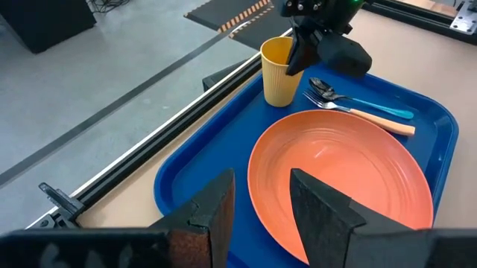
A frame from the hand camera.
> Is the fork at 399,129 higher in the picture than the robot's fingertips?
yes
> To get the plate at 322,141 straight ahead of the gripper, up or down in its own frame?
down
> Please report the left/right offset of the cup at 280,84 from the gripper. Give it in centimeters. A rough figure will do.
right: 6
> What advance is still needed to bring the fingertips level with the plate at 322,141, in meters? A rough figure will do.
0.30
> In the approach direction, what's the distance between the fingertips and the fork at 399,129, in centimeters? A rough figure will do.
31
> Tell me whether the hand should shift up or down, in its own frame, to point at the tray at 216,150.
down
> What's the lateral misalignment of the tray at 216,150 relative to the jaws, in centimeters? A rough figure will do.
left: 6
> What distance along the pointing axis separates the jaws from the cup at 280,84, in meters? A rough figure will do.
0.35
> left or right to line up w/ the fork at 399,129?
right
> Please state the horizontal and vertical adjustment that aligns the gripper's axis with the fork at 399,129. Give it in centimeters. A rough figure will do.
right: 28, down: 8
